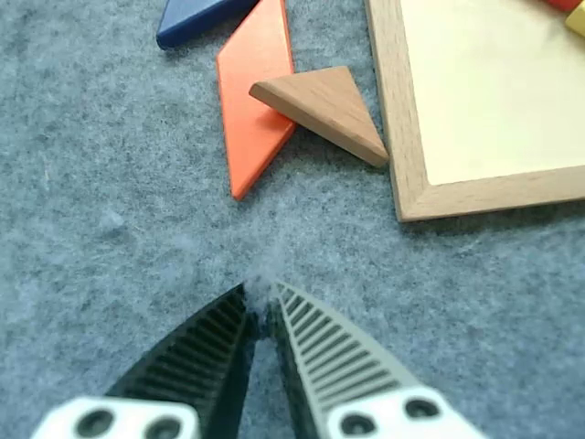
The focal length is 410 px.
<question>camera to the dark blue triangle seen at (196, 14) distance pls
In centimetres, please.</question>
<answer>13.7</answer>
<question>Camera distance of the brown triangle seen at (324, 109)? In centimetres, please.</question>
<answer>12.1</answer>
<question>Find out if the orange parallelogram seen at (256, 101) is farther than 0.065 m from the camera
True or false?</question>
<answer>True.</answer>
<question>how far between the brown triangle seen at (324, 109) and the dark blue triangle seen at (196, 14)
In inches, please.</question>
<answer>2.2</answer>
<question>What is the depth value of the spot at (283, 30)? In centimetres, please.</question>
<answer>13.3</answer>
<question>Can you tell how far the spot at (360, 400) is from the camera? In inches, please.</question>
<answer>3.0</answer>
